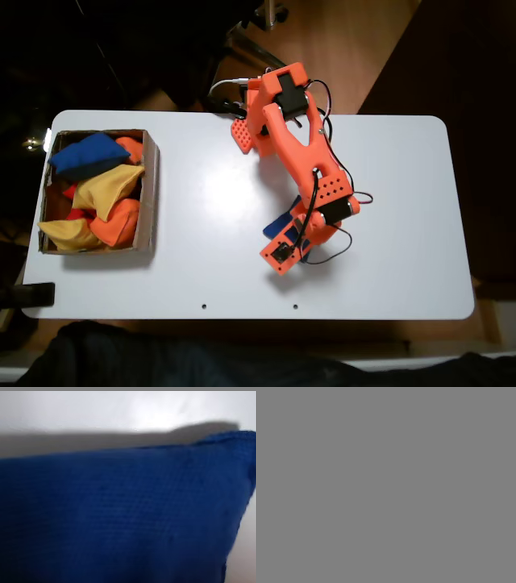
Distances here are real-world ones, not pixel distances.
Point (161, 405) and point (60, 436) are 0.03 m apart.
In this image, the depth of point (34, 401) is roughly 0.09 m.
Seen from the camera, point (240, 428) lies at a depth of 0.11 m.
Looking through the camera, point (60, 436) is about 0.09 m away.
The depth of point (161, 405) is 0.10 m.
From the viewpoint of this photo, point (68, 423) is 0.09 m away.
The z-distance from the camera to point (146, 445) is 0.10 m.
Measured from the camera, point (1, 398) is 0.08 m away.
